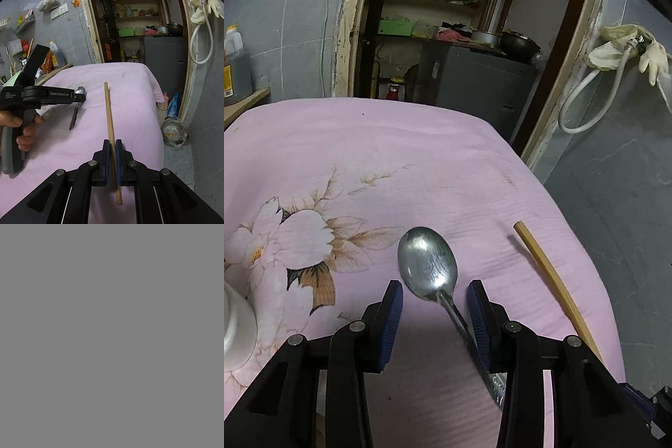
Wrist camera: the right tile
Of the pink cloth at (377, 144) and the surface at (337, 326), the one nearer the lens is the surface at (337, 326).
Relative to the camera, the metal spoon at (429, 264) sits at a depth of 116 mm.
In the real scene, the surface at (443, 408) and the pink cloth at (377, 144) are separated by 228 mm, point to point.
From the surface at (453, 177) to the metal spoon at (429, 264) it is 106 mm.
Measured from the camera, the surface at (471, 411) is 79 mm away.
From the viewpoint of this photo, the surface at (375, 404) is 71 mm away.
